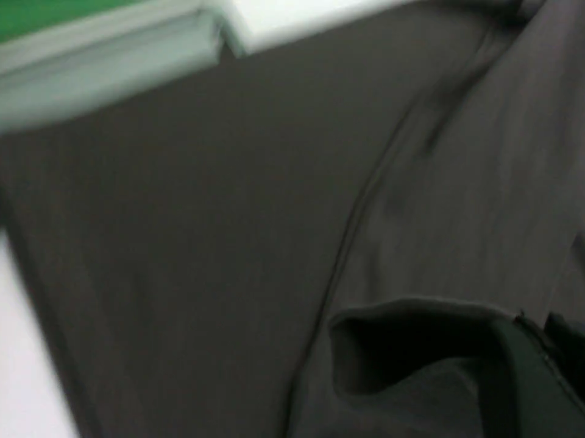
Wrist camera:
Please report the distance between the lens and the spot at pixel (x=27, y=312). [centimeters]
Approximately 30.9 cm.
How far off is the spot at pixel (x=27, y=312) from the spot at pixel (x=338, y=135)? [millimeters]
Approximately 220 mm.
